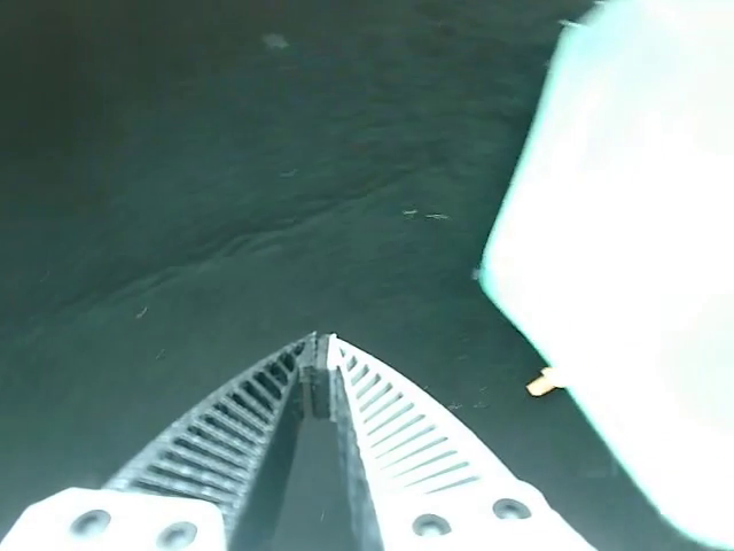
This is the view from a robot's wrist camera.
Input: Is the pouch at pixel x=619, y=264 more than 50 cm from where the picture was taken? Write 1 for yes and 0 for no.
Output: 0
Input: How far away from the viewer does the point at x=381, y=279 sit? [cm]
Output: 26.9 cm.
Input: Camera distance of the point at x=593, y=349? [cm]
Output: 24.6 cm.
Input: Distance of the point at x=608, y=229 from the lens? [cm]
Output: 24.8 cm.
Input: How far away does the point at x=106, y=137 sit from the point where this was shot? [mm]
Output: 309 mm.
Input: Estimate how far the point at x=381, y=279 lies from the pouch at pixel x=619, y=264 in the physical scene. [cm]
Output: 11.5 cm.
